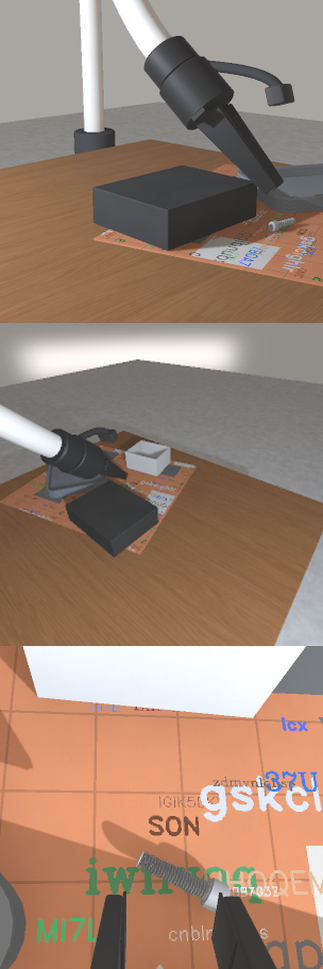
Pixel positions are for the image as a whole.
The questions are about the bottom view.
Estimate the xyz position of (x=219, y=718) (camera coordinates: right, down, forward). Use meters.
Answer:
(0.028, -0.044, 0.174)

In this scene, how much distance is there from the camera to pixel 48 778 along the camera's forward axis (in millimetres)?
149

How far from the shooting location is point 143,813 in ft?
0.497

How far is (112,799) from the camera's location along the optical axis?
151 mm

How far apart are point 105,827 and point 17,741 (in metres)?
0.057

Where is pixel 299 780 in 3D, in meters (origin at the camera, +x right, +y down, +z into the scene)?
(0.065, -0.013, 0.170)

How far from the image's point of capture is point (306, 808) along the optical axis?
0.543 ft

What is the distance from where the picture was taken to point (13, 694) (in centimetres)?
16.0

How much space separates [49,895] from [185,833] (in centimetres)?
6.3

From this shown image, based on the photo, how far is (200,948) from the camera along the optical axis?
0.451 ft

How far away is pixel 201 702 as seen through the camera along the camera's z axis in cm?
16.5

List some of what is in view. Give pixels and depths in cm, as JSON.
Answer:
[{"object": "bolt", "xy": [185, 880], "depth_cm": 13.6}]

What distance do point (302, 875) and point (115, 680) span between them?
119mm

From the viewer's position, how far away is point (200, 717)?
6.78 inches
